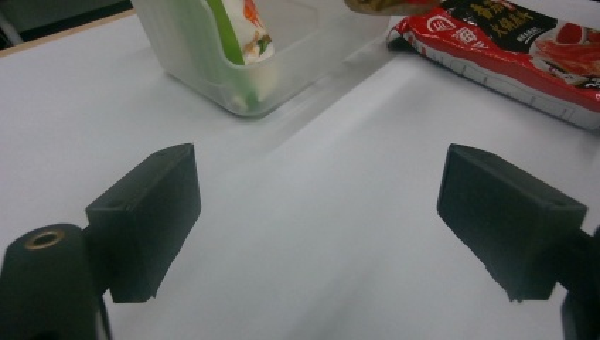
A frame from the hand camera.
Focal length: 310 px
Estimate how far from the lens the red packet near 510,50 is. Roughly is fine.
~27 cm
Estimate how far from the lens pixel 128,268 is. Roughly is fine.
~7 cm
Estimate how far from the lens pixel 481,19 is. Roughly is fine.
~30 cm
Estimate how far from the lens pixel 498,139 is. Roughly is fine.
~23 cm
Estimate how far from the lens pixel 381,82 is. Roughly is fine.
~28 cm
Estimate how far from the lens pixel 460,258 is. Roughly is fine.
~17 cm
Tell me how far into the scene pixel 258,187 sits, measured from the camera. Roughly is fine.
~20 cm
